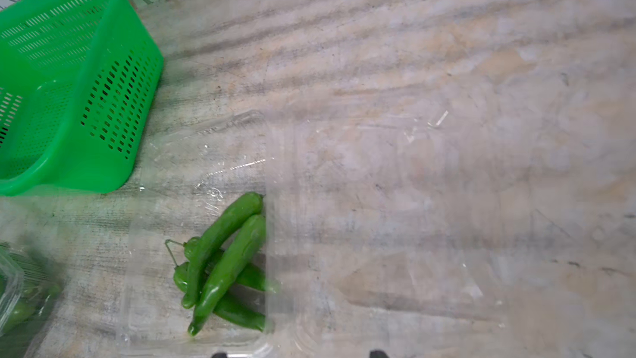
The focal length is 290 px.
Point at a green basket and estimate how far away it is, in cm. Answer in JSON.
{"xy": [44, 120], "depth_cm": 46.5}
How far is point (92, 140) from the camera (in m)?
0.29
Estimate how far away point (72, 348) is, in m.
0.30
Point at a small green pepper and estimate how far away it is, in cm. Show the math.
Position in the image: (245, 246)
Edges: (188, 330), (263, 217)
Size in pixels = sqrt((263 - 188)^2 + (330 - 217)^2) = 136 px
Actual size: about 10.4 cm
Depth = focal length * actual size / size in pixels = 290 * 10.4 / 136 = 22.2 cm
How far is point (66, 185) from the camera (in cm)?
29.3
